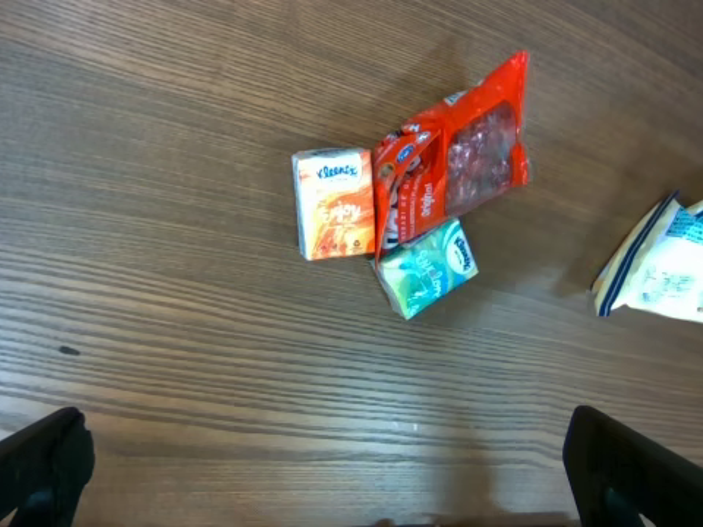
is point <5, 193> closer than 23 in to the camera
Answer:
yes
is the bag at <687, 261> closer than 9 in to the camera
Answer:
no
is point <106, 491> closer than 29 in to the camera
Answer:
yes
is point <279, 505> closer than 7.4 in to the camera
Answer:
no
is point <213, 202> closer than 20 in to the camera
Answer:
yes
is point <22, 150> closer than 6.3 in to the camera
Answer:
no
